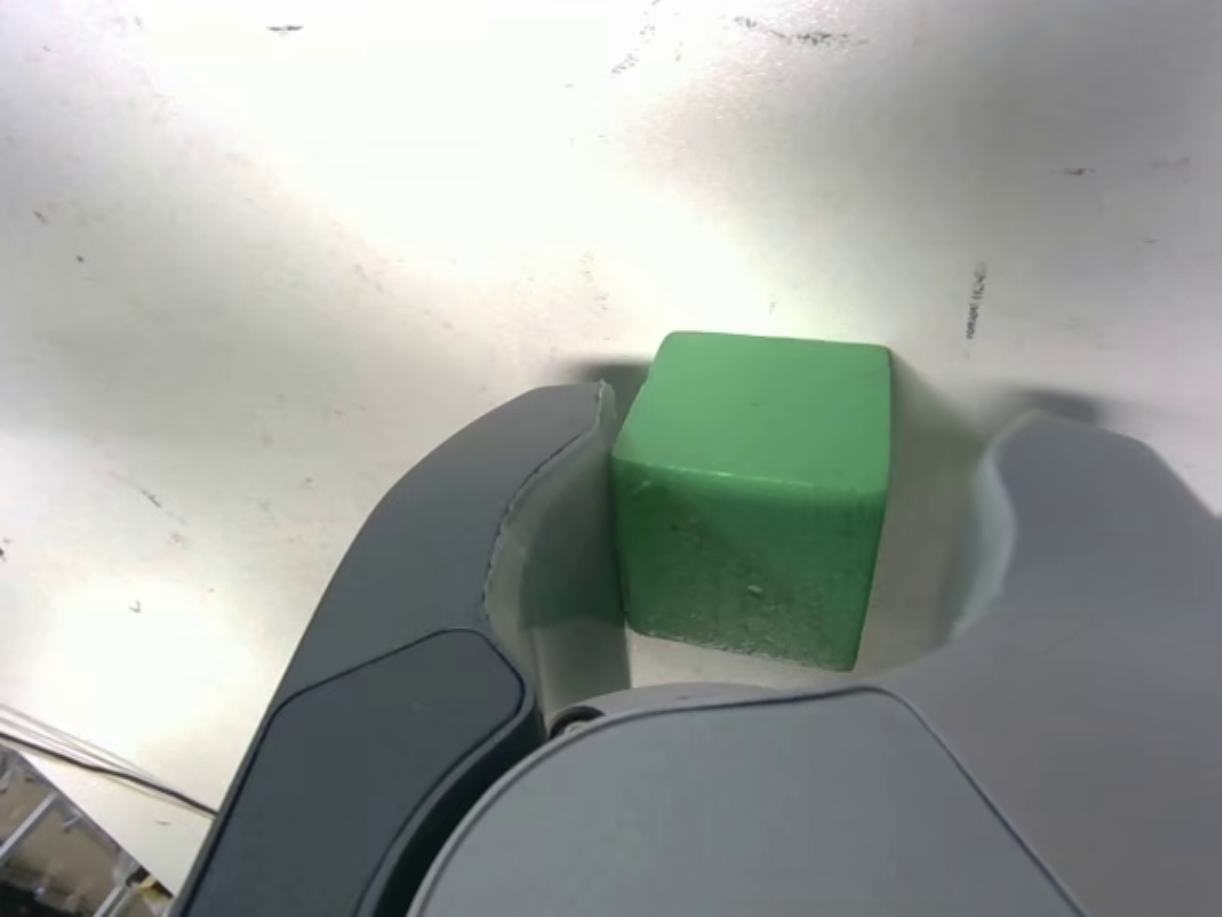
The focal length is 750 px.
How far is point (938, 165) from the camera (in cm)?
10.9
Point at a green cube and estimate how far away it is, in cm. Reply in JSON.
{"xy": [760, 493], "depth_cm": 10.4}
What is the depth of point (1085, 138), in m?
0.10
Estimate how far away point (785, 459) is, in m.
0.11
